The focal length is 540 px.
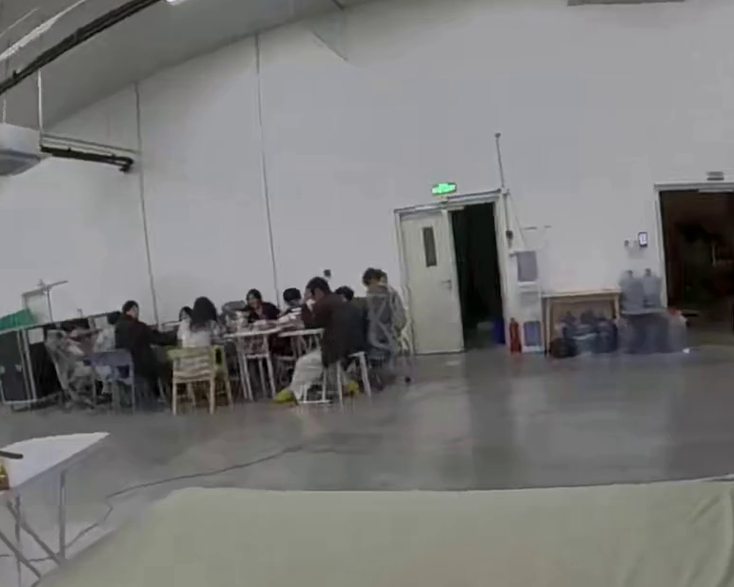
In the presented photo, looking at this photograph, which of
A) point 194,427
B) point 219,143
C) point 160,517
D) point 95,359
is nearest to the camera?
point 160,517

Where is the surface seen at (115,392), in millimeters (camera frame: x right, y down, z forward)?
(-3178, 1124, 6310)

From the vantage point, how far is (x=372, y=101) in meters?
7.518

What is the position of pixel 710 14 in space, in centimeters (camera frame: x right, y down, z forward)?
(446.6, -408.8, 588.2)

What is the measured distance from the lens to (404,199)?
744.7cm

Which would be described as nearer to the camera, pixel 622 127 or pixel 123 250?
pixel 622 127

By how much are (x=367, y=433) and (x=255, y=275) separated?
4.736 meters

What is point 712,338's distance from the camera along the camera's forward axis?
6.134 m

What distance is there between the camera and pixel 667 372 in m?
4.800

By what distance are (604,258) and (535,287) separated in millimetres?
1005

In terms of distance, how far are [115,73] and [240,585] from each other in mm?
9474

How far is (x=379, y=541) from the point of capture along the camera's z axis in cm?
118.3

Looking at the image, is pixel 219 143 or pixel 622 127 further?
pixel 219 143

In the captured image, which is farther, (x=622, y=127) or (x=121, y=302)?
(x=121, y=302)

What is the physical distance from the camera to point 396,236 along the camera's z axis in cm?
752.4

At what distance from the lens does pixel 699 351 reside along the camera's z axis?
18.283ft

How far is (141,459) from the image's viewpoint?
13.308 ft

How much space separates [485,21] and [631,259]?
386.0cm

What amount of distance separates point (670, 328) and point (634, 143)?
8.341 ft

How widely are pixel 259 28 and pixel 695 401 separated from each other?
25.754ft

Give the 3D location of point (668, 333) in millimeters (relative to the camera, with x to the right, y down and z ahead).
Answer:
(3472, 377, 5590)

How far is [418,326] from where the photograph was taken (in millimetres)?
7569

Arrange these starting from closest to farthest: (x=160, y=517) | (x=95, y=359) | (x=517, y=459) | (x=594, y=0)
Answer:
(x=160, y=517)
(x=517, y=459)
(x=594, y=0)
(x=95, y=359)
